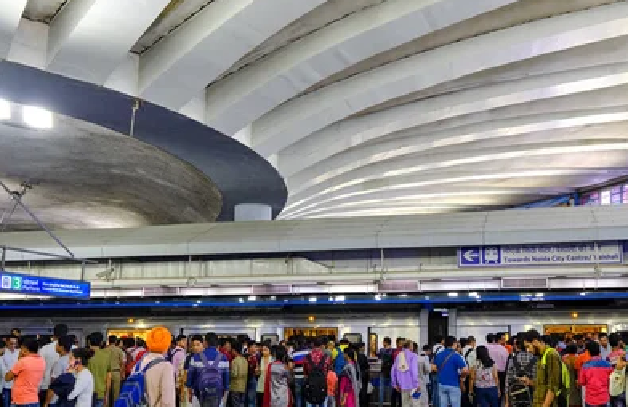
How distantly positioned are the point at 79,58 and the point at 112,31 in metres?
1.00

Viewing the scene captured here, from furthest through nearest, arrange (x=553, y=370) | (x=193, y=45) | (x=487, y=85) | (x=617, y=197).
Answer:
(x=617, y=197)
(x=487, y=85)
(x=193, y=45)
(x=553, y=370)

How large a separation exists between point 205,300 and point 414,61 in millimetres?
8720

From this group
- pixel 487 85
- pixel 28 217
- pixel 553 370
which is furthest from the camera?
pixel 28 217

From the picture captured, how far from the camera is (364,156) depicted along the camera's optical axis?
20521mm

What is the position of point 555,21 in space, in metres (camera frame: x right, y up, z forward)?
(4.20, 3.17, 12.41)

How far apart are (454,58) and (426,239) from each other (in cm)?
467

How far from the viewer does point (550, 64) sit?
50.0ft

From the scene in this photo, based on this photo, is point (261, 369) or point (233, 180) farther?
point (233, 180)

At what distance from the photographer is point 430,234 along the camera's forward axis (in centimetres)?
1621

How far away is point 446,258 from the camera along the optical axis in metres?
16.4

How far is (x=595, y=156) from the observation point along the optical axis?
89.6 ft

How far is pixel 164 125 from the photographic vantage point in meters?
13.7

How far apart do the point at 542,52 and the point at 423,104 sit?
3.96 m

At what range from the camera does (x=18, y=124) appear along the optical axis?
10104 millimetres

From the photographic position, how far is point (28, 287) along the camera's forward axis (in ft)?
37.7

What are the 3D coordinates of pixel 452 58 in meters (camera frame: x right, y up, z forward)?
(2.53, 2.65, 13.10)

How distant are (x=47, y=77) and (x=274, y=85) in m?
3.65

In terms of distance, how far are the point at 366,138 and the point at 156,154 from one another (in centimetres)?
504

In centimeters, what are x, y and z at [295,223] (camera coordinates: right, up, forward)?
(-45, -50, 1796)

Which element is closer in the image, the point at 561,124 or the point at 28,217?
the point at 561,124

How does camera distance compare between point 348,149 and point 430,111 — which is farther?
point 348,149

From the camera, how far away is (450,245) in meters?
16.2
